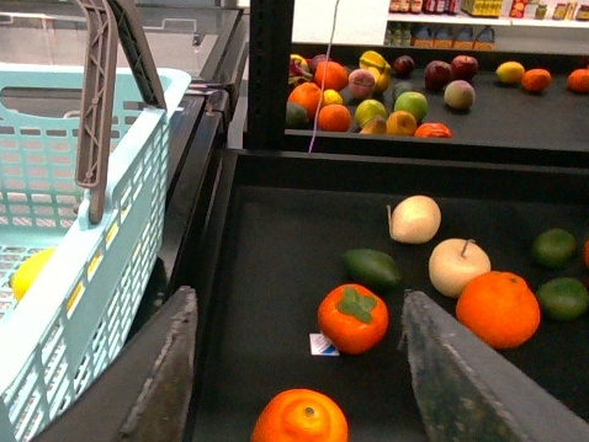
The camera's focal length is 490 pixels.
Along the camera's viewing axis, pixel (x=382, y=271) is 28.0in out.
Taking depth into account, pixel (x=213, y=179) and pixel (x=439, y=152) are 20.0in apart.
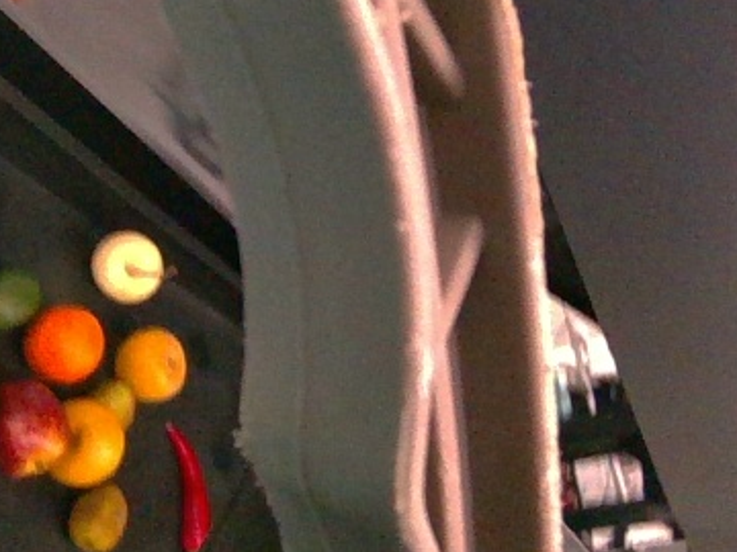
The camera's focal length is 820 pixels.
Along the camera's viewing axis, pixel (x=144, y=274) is 36.5in out.
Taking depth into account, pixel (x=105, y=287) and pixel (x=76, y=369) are 5.8in apart.
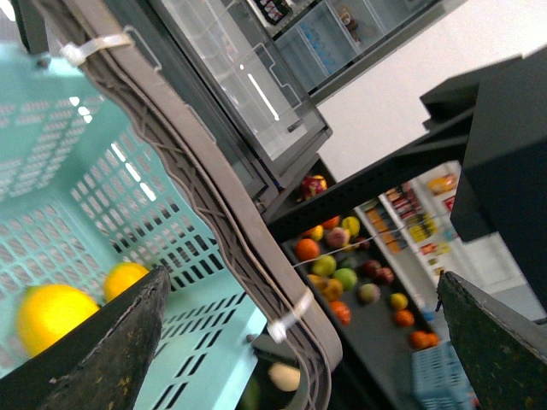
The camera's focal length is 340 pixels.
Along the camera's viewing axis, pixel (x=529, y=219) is 11.0in out.
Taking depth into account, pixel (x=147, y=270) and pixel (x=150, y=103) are 12.6in apart.
